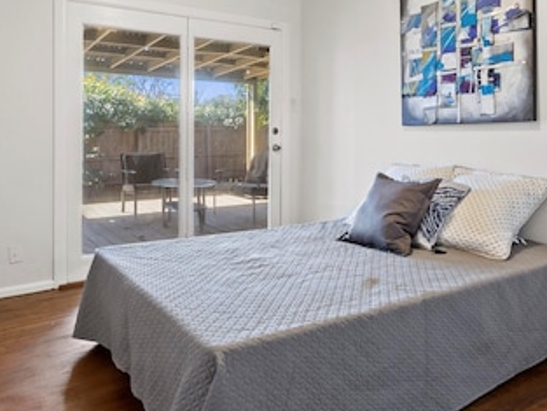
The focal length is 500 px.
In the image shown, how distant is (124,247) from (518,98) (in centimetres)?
218

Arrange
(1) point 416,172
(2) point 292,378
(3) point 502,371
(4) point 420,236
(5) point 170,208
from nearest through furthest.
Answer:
1. (2) point 292,378
2. (3) point 502,371
3. (4) point 420,236
4. (1) point 416,172
5. (5) point 170,208

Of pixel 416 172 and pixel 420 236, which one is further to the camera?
pixel 416 172

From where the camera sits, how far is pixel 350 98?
379 cm

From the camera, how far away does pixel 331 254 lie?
2.41 meters

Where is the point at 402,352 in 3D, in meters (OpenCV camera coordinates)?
(0.45, 0.49, 1.73)

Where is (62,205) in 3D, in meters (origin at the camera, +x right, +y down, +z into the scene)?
(-1.43, -0.02, 3.55)

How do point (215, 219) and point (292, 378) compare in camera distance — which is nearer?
point (292, 378)

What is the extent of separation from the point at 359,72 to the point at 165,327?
2602 millimetres

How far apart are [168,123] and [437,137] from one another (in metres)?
2.06

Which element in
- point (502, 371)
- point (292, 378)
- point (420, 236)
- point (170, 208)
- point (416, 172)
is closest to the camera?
point (292, 378)

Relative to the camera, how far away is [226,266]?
224 cm

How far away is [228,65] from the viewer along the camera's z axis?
411cm

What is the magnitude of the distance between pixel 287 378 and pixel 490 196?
1.52 m

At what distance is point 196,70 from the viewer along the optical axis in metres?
3.96

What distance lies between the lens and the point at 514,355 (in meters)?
2.09

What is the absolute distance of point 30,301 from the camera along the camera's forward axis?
3.35 metres

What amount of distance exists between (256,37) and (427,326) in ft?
10.2

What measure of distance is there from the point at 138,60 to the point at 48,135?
839 mm

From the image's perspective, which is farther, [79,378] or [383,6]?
[383,6]

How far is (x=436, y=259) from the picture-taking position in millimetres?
2301

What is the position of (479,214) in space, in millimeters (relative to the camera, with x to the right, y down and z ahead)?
(1034, 38, 2427)

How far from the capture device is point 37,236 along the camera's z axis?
351 cm
